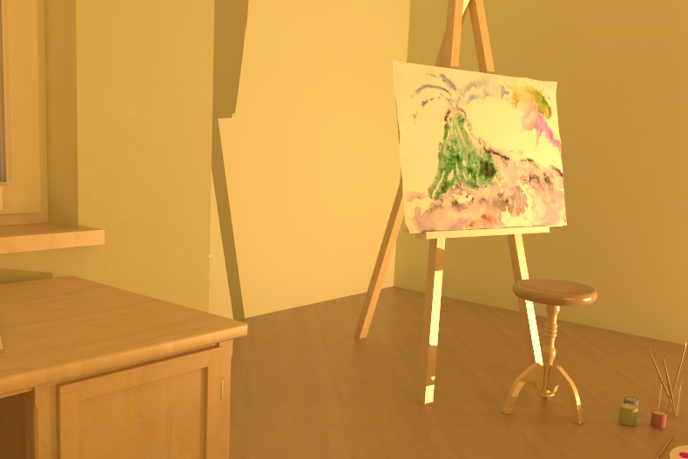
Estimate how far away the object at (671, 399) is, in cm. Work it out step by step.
Endpoints: (681, 381), (676, 416)
Actual size ≈ 15.4 cm
Size in pixels = √((681 - 676)² + (416 - 381)²) = 35 px
Focal length ≈ 770 px
Depth = focal length × actual size / size in pixels = 770 × 15.4 / 35 = 338.8 cm
